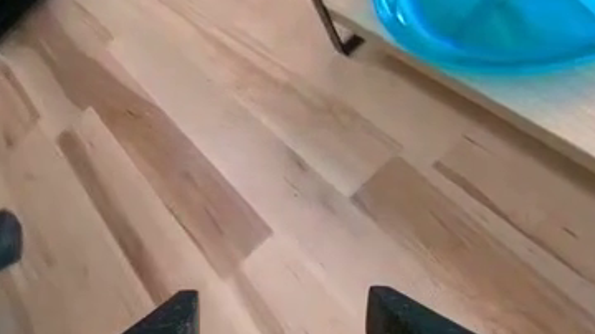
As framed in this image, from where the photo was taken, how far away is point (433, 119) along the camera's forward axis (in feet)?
1.061

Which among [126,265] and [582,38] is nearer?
[582,38]

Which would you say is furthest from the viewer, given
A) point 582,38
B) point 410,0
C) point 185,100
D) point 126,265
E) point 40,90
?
point 40,90

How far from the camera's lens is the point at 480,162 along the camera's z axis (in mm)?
299

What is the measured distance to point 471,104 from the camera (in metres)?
0.320

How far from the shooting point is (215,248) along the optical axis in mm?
335

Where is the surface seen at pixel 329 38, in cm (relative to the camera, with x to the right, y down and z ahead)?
(2.1, -8.8, 38.8)

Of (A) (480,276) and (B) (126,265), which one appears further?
(B) (126,265)

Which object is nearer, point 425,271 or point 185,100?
point 425,271

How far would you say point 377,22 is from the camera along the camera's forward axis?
31.6cm

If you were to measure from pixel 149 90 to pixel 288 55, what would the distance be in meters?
0.123

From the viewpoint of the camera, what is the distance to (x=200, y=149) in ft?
1.255

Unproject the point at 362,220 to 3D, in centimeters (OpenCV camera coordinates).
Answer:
(3.6, 3.1, 30.7)

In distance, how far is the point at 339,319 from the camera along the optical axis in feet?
0.927

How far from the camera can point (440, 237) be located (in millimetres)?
286

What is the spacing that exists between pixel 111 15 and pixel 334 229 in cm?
34.1

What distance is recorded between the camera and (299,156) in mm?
347

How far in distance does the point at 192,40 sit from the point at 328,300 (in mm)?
259

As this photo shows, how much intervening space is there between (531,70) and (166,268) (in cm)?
23.4

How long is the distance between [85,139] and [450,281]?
315mm

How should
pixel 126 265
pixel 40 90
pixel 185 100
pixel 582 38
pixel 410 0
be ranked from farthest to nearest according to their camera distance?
pixel 40 90, pixel 185 100, pixel 126 265, pixel 410 0, pixel 582 38

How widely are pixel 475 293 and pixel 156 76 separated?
0.992 ft

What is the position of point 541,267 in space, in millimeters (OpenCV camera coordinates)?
(113, 47, 261)
